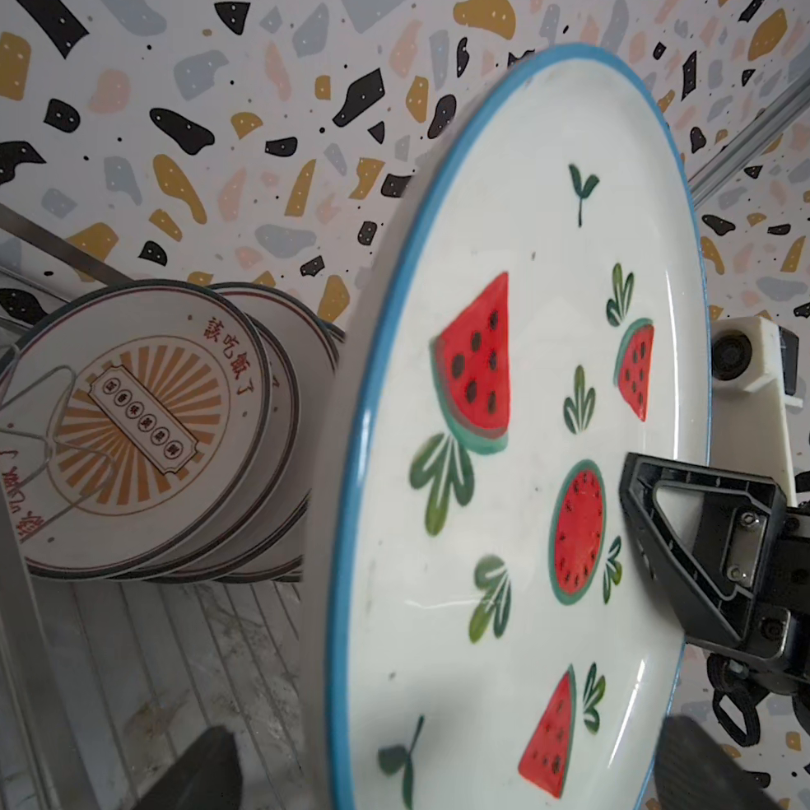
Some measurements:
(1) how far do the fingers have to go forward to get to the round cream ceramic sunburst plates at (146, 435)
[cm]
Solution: ~22.8 cm
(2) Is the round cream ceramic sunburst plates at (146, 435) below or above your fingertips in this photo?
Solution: Above
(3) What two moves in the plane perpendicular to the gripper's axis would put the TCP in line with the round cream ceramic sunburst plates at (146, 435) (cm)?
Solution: Left 17.7 cm; down 5.8 cm
